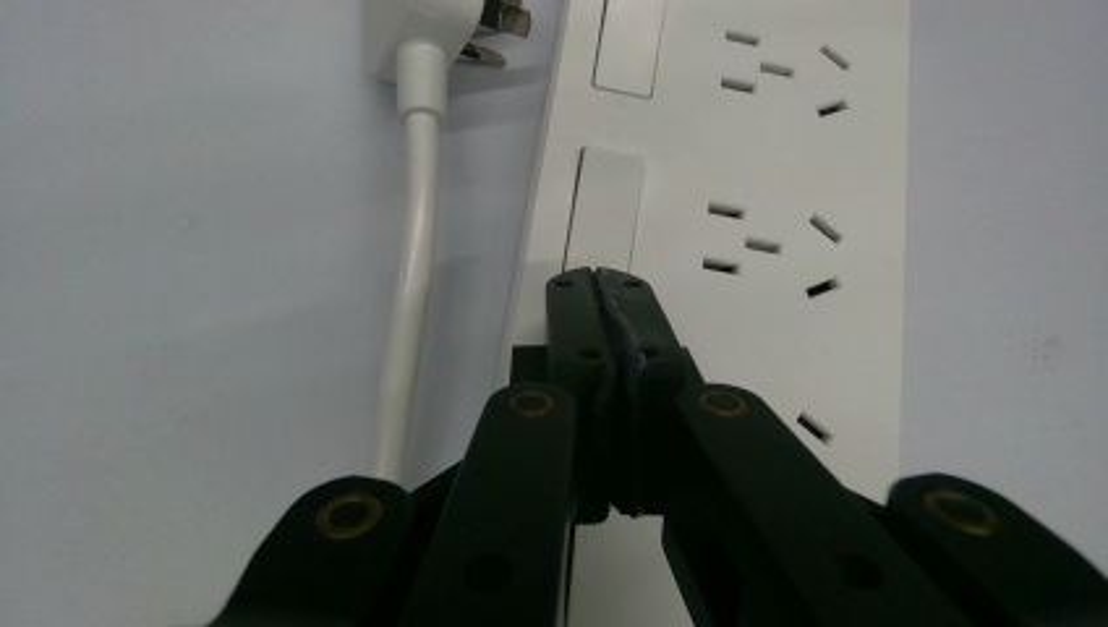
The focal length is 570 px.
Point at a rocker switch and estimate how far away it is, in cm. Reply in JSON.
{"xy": [604, 210], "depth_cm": 12.1}
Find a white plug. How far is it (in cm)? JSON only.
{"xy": [432, 32], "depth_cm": 12.1}
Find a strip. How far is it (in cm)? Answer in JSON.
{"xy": [785, 327], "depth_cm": 12.1}
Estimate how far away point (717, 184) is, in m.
0.126
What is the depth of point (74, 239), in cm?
13.1
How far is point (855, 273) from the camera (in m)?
0.125
